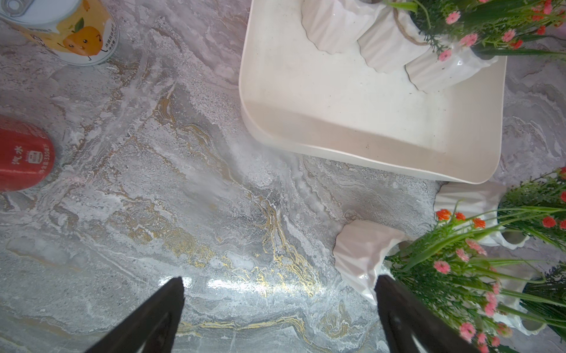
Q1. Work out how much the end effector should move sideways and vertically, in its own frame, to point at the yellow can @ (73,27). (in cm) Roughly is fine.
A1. left: 18 centimetres, up: 12 centimetres

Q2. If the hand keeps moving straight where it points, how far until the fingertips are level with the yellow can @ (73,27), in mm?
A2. 147 millimetres

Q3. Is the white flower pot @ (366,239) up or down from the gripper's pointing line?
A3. down

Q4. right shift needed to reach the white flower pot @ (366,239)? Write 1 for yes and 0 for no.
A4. 1

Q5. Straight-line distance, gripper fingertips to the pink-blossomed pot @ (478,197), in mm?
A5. 345 millimetres

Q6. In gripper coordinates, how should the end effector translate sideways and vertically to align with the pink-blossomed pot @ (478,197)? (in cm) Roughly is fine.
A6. right: 29 centimetres, down: 7 centimetres

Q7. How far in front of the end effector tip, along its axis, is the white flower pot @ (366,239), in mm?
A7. 119 millimetres

